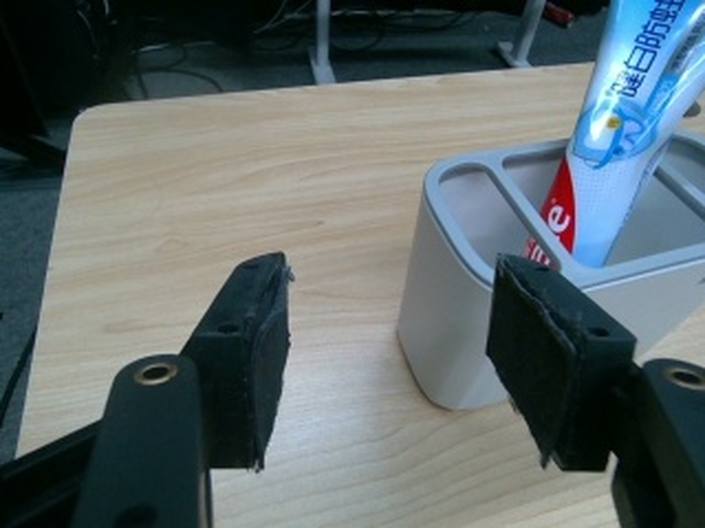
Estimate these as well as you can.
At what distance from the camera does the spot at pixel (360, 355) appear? 27.2 cm.
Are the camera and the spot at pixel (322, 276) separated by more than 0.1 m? Yes.
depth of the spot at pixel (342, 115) 42.2 cm.
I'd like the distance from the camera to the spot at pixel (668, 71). 18.7 cm.
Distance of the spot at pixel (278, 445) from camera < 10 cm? No.
